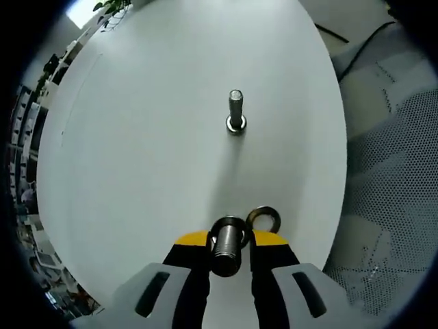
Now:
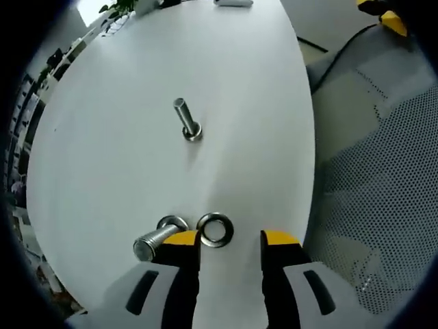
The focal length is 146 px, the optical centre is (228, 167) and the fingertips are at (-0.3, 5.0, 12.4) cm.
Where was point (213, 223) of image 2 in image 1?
[261, 216]
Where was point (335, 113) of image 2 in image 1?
[361, 104]
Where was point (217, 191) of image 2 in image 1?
[262, 185]
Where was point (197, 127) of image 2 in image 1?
[241, 120]
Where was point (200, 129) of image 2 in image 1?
[244, 121]
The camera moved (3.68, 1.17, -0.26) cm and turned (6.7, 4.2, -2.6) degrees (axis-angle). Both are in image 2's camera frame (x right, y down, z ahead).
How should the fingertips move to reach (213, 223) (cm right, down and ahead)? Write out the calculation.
Match in image 1: (261, 216)
Lens distortion: too large to triangulate
Estimated depth ≈ 14.0 cm
Right of the camera ≈ -1.5 cm
Down from the camera ≈ 5.6 cm
Offset = (right, down, depth) − fingertips = (-1.5, 5.6, 14.0) − (-0.3, 5.0, 12.4) = (-1.2, 0.6, 1.6) cm
Between the fingers? no
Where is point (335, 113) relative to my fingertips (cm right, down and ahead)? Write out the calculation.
Match in image 1: (361, 104)
Lens distortion: too large to triangulate
Estimated depth ≈ 15.9 cm
Right of the camera ≈ 15.6 cm
Down from the camera ≈ -7.9 cm
Offset = (right, down, depth) − fingertips = (15.6, -7.9, 15.9) − (-0.3, 5.0, 12.4) = (15.9, -12.9, 3.5) cm
Between the fingers? no
